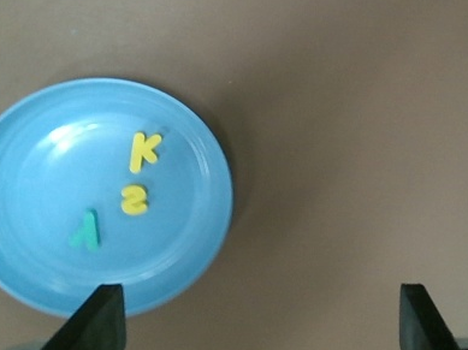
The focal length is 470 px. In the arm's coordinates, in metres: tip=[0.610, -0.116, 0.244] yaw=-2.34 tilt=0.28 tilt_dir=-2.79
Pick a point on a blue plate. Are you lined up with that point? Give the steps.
Blue plate: at (58, 219)
Going straight down, the gripper lands at: (210, 139)
Gap right in the image ≈ -0.124 m
Gap up in the image ≈ -0.060 m
Image right, in the arm's axes = (cos(yaw), sin(yaw)) = (cos(-2.34), sin(-2.34)) = (-0.696, -0.718)
Image up, in the arm's axes = (-sin(yaw), cos(yaw)) = (0.718, -0.696)
Move = gap right * image right + gap up * image up = -0.124 * (-0.696, -0.718) + (-0.060) * (0.718, -0.696) = (0.043, 0.131) m
Target = tip + move = (0.610, -0.116) + (0.043, 0.131) = (0.653, 0.015) m
Distance to move = sqrt(0.043^2 + 0.131^2) = 0.138 m
Lined up (within 0.02 m)? 0.138 >= 0.02, so no
